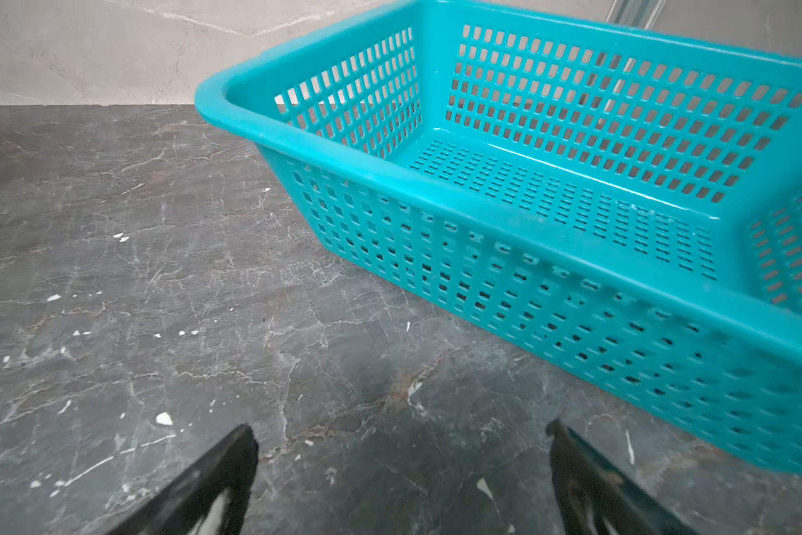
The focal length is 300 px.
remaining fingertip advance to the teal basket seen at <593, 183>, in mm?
Roughly 223 millimeters.
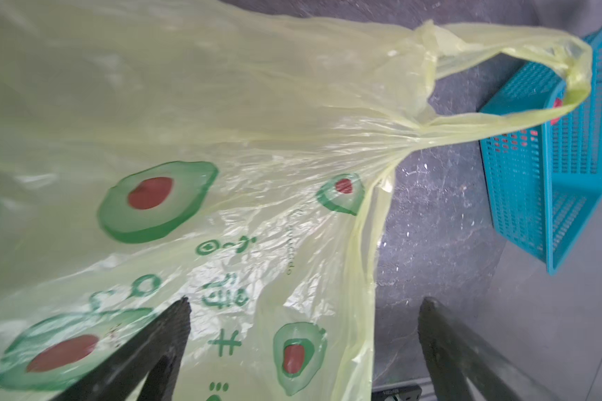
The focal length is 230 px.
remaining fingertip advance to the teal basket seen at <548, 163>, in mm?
Roughly 247 millimeters.
